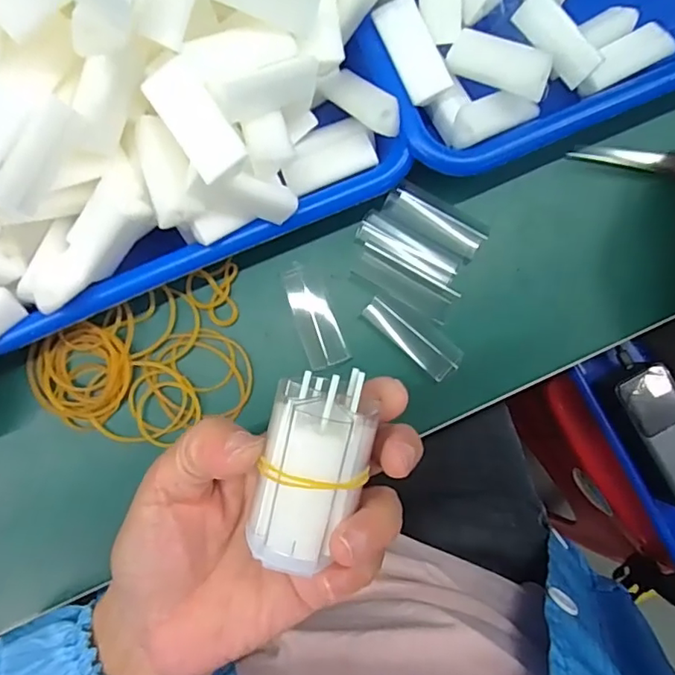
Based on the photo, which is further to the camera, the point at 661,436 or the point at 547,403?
the point at 547,403

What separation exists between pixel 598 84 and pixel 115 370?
0.900ft

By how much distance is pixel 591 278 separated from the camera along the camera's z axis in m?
0.286

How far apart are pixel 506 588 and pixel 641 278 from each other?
0.764ft

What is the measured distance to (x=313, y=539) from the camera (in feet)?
0.618

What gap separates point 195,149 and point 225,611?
18.1 centimetres

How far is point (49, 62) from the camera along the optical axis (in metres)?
0.213

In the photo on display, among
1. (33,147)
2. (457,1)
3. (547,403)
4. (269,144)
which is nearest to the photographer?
(33,147)

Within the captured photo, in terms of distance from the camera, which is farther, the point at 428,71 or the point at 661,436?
the point at 661,436

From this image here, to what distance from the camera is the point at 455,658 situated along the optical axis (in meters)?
0.274

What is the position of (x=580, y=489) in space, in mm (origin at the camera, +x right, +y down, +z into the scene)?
(260, 163, 578)

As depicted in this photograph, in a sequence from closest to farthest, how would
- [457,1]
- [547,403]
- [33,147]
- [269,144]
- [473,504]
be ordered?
[33,147] → [269,144] → [457,1] → [473,504] → [547,403]

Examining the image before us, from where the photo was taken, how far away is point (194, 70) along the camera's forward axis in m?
0.208

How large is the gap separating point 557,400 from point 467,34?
394 millimetres

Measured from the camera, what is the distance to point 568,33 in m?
0.248

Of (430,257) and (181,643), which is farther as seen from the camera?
(430,257)

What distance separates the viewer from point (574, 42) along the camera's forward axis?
0.249m

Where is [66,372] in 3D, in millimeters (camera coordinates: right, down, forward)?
(-137, 18, 277)

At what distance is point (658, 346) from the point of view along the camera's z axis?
0.529 meters

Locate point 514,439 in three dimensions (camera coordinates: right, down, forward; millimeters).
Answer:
(158, 91, 482)

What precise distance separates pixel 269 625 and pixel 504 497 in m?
0.274

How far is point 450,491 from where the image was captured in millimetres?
435

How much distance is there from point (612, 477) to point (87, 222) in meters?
0.512
